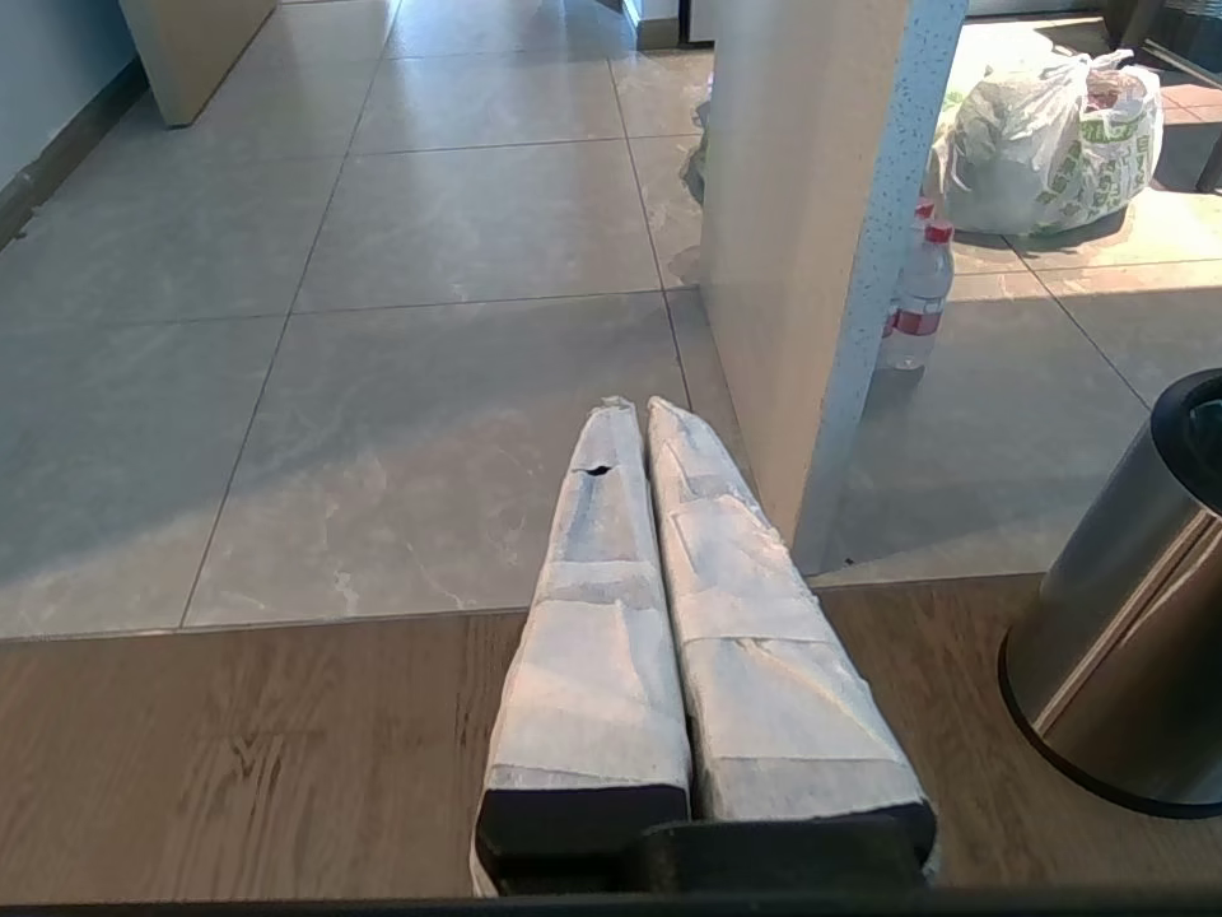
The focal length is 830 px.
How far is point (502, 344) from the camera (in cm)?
129.3
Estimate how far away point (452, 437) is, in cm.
113.5
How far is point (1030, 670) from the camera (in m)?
0.769
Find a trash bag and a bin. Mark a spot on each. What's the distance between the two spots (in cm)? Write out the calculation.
Trash bag: pixel (1045, 150), depth ≈ 132.0 cm
Bin: pixel (1193, 645), depth ≈ 60.8 cm
Offset across the image ≈ 71.3 cm
Depth offset = 132.0 - 60.8 = 71.2 cm
Distance = √(offset across the image² + depth offset²) = √(71.3² + 71.2²) = 100.8 cm
